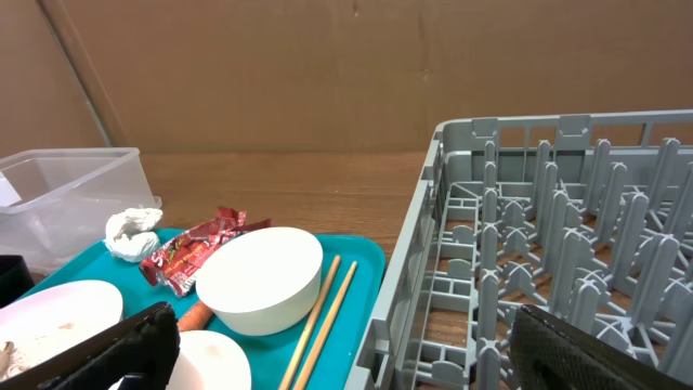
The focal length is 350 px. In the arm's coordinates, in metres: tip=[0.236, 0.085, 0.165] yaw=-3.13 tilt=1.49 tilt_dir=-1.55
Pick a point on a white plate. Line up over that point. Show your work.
White plate: at (63, 314)
Where the gripper would land: below the picture
Gap right in the picture ≈ -0.331 m
Gap up in the picture ≈ 0.196 m
Picture right, in the arm's axes = (cos(yaw), sin(yaw)) = (cos(-3.13), sin(-3.13)) = (-1.000, -0.012)
Picture up, in the arm's axes = (-sin(yaw), cos(yaw)) = (0.012, -1.000)
Move = gap right × picture right + gap up × picture up = -0.331 × (-1.000, -0.012) + 0.196 × (0.012, -1.000) = (0.333, -0.192) m
Target = tip + move = (0.236, 0.085) + (0.333, -0.192) = (0.569, -0.107) m
Distance to move = √(0.333² + (-0.192)²) = 0.384 m
Already lined up (within 0.02 m)? 0.384 ≥ 0.02, so no
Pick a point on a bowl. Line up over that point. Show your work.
Bowl: at (258, 276)
Where the gripper would land: below the picture
Gap right in the picture ≈ -0.104 m
Gap up in the picture ≈ 0.186 m
Picture right, in the arm's axes = (cos(yaw), sin(yaw)) = (cos(-3.13), sin(-3.13)) = (-1.000, -0.012)
Picture up, in the arm's axes = (-sin(yaw), cos(yaw)) = (0.012, -1.000)
Move = gap right × picture right + gap up × picture up = -0.104 × (-1.000, -0.012) + 0.186 × (0.012, -1.000) = (0.106, -0.185) m
Target = tip + move = (0.236, 0.085) + (0.106, -0.185) = (0.342, -0.100) m
Distance to move = √(0.106² + (-0.185)²) = 0.213 m
Already lined up (within 0.02 m)? 0.213 ≥ 0.02, so no
